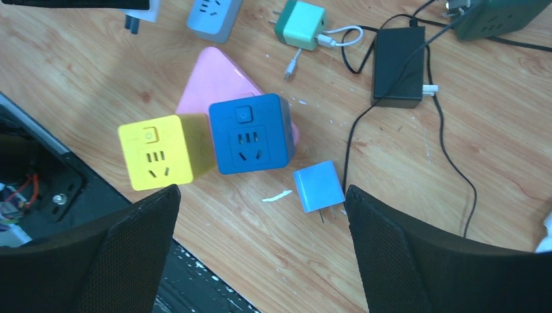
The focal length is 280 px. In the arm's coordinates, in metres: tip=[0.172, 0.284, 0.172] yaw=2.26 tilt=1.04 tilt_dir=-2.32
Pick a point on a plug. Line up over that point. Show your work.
Plug: pixel (250, 120)
Going straight down, the gripper lands at: (295, 195)
Offset right in the image: about -0.025 m
Offset up in the image: about 0.057 m
Image right, in the arm's axes = (cos(yaw), sin(yaw)) = (cos(2.26), sin(2.26)) = (-0.636, 0.772)
Image up, in the arm's axes = (-sin(yaw), cos(yaw)) = (-0.772, -0.636)
Move = offset right * image right + offset up * image up = -0.025 * (-0.636, 0.772) + 0.057 * (-0.772, -0.636) = (-0.028, -0.056) m
Goal = tip + move = (0.172, 0.284) + (-0.028, -0.056) = (0.144, 0.228) m
Distance to move = sqrt((-0.028)^2 + (-0.056)^2) = 0.063 m
Lined up to begin with (within 0.02 m)? 0.063 >= 0.02, so no
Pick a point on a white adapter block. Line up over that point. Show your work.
White adapter block: pixel (213, 13)
Going straight down, the gripper lands at: (295, 195)
Offset right in the image: about -0.089 m
Offset up in the image: about 0.202 m
Image right, in the arm's axes = (cos(yaw), sin(yaw)) = (cos(2.26), sin(2.26)) = (-0.636, 0.772)
Image up, in the arm's axes = (-sin(yaw), cos(yaw)) = (-0.772, -0.636)
Move = offset right * image right + offset up * image up = -0.089 * (-0.636, 0.772) + 0.202 * (-0.772, -0.636) = (-0.099, -0.197) m
Goal = tip + move = (0.172, 0.284) + (-0.099, -0.197) = (0.073, 0.087) m
Distance to move = sqrt((-0.099)^2 + (-0.197)^2) = 0.220 m
Lined up to begin with (within 0.02 m)? 0.220 >= 0.02, so no
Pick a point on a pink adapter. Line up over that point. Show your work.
Pink adapter: pixel (219, 83)
Going straight down, the gripper lands at: (295, 195)
Offset right in the image: about -0.073 m
Offset up in the image: about 0.112 m
Image right, in the arm's axes = (cos(yaw), sin(yaw)) = (cos(2.26), sin(2.26)) = (-0.636, 0.772)
Image up, in the arm's axes = (-sin(yaw), cos(yaw)) = (-0.772, -0.636)
Move = offset right * image right + offset up * image up = -0.073 * (-0.636, 0.772) + 0.112 * (-0.772, -0.636) = (-0.040, -0.128) m
Goal = tip + move = (0.172, 0.284) + (-0.040, -0.128) = (0.132, 0.156) m
Distance to move = sqrt((-0.040)^2 + (-0.128)^2) = 0.134 m
Lined up to begin with (within 0.02 m)? 0.134 >= 0.02, so no
